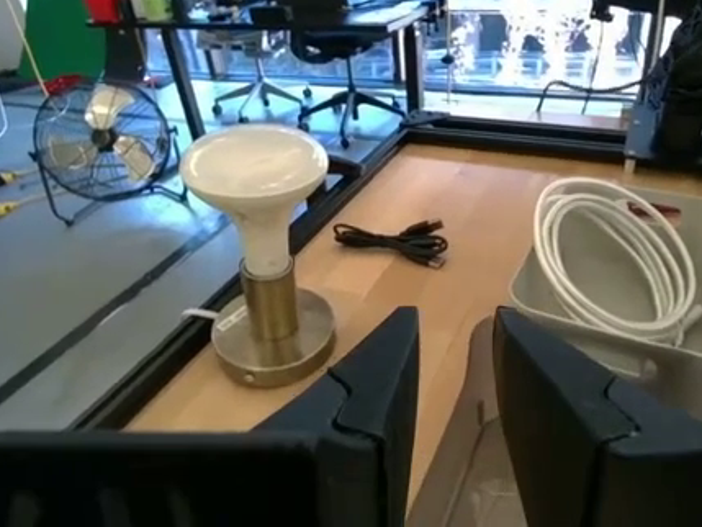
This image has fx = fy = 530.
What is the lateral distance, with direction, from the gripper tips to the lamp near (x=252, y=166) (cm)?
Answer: Left: 10.7 cm.
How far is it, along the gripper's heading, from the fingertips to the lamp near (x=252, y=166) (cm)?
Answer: 23.5 cm.
